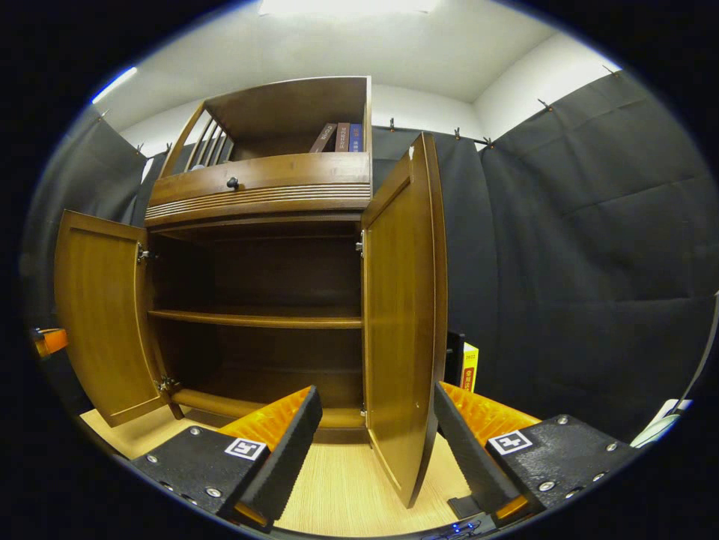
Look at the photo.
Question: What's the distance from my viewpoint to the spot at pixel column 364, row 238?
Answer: 448mm

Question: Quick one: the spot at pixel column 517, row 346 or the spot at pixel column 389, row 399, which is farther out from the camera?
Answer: The spot at pixel column 517, row 346

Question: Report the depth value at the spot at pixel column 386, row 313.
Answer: 297mm

